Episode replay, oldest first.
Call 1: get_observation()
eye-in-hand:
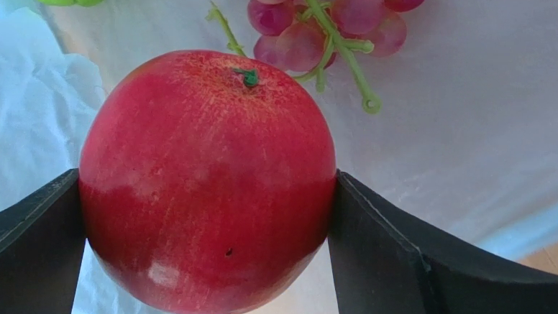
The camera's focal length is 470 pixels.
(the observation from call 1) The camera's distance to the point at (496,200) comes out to 186 millimeters.
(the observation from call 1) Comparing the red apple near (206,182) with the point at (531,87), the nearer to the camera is the red apple near (206,182).
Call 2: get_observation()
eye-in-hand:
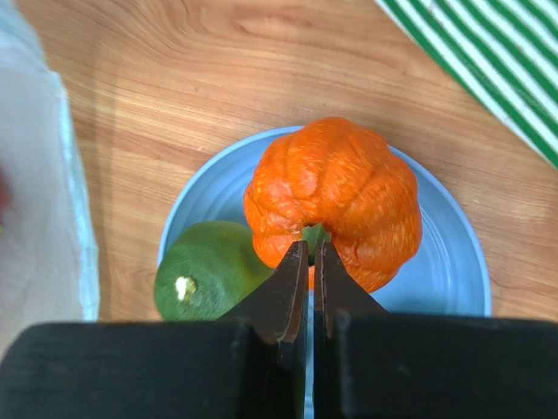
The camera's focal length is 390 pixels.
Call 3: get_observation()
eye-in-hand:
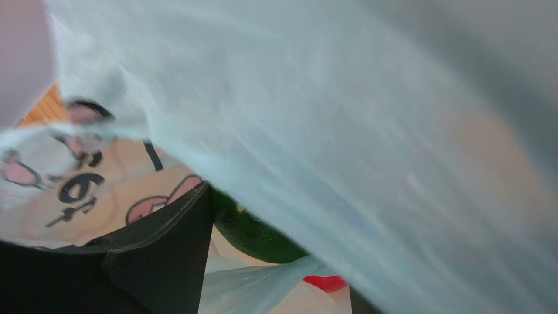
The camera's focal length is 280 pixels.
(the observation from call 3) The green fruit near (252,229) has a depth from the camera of 124 millimeters.
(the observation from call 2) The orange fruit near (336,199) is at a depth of 150 millimeters.
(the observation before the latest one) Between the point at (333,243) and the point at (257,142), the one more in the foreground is the point at (333,243).
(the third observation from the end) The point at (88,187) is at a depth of 118 millimeters.
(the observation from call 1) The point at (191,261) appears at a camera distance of 110 millimeters.
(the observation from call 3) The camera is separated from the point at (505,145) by 205 millimeters.
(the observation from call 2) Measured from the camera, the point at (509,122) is 193 millimeters away.
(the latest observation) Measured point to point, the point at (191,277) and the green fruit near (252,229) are 31 millimeters apart.
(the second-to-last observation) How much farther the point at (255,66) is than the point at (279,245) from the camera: 78 millimeters.
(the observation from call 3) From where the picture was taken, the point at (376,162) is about 214 millimeters away.
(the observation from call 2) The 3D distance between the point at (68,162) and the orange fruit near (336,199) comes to 201 millimeters.
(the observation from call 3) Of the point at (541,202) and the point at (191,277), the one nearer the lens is the point at (191,277).
